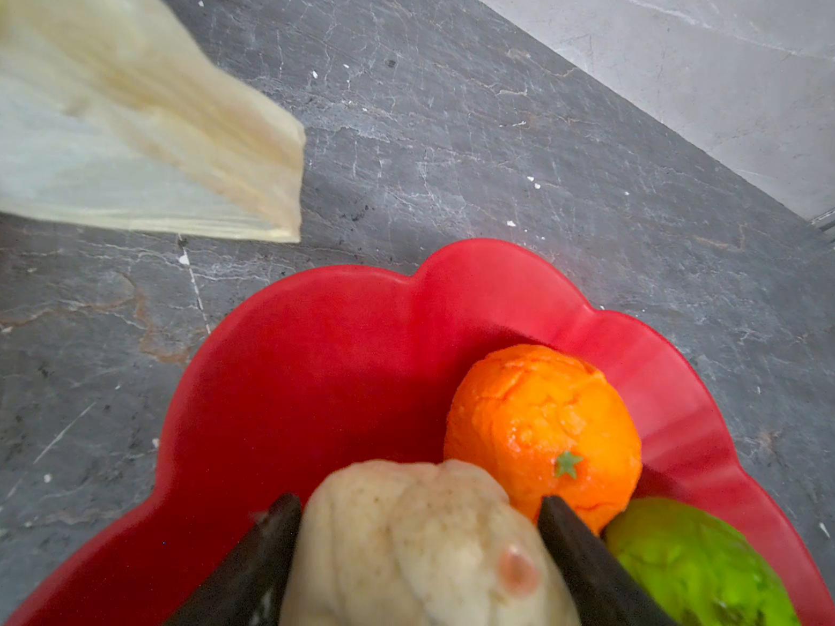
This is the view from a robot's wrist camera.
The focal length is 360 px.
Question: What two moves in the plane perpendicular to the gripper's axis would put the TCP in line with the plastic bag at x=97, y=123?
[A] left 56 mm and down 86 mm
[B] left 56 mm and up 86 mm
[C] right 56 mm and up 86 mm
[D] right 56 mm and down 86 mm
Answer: B

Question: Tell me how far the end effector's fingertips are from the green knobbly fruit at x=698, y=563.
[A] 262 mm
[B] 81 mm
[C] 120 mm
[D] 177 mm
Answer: B

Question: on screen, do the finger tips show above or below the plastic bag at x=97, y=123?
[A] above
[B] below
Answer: B

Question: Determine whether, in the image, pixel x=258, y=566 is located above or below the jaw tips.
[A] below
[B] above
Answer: A

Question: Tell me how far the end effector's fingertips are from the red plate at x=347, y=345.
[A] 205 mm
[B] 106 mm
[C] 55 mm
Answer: C

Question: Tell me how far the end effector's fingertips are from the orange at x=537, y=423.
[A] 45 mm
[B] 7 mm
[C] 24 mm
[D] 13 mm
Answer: A

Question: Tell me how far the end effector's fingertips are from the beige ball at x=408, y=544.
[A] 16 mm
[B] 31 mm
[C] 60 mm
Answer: B

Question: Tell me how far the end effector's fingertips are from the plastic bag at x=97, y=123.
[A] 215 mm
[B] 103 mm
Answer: B

